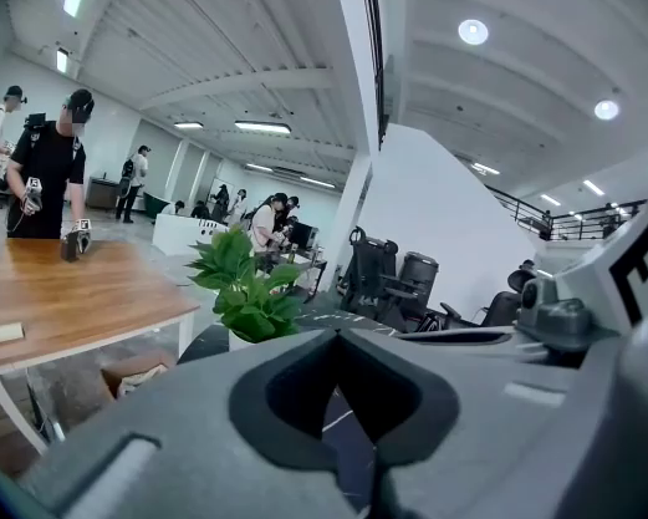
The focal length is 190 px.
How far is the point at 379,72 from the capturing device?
199.2 centimetres

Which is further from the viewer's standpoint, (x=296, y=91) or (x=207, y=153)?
(x=207, y=153)

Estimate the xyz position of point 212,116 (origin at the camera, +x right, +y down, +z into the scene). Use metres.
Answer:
(-2.568, -3.105, 3.189)

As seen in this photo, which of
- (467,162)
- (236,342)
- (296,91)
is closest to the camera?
(236,342)

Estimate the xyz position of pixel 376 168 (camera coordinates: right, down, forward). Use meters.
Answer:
(1.100, -1.930, 3.615)

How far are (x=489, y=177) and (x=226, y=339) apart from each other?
31.545 feet

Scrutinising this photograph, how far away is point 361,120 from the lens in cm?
183.3

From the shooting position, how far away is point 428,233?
3414 mm

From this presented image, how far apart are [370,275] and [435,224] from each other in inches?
73.05

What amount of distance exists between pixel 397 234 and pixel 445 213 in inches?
44.39

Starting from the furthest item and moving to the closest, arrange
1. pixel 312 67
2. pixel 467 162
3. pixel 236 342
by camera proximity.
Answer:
pixel 467 162, pixel 312 67, pixel 236 342

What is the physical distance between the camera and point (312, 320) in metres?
0.635

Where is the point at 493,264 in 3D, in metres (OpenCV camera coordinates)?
(3.552, 0.183, 3.113)

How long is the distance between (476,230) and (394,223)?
1.795 m

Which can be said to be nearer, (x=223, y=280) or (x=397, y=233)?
(x=223, y=280)

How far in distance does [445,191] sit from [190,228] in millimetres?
5117

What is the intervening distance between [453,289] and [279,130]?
440.5 centimetres

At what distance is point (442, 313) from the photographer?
341.7cm

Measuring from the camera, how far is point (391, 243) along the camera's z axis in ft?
7.503

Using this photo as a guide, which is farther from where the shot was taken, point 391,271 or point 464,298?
point 464,298

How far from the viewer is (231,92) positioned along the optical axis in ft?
7.128

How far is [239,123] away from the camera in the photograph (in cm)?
270.3

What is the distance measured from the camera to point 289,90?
1923 mm
